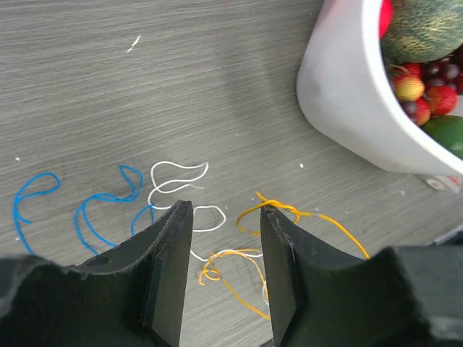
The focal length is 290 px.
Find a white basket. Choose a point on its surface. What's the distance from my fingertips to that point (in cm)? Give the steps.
Where the fingertips would meet: pixel (225, 209), depth ≈ 14.9 cm
White basket: pixel (348, 100), depth ≈ 26.8 cm
Ahead = object depth - fingertip depth = 26.8 - 14.9 = 11.9 cm
Right of the fingertips ≈ 11.3 cm
Down from the fingertips ≈ -8.9 cm
Distance = √(ahead² + right² + down²) = √(11.9² + 11.3² + (-8.9)²) = 18.7 cm
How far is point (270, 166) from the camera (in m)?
0.349
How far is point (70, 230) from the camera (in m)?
0.272
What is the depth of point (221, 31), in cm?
33.0
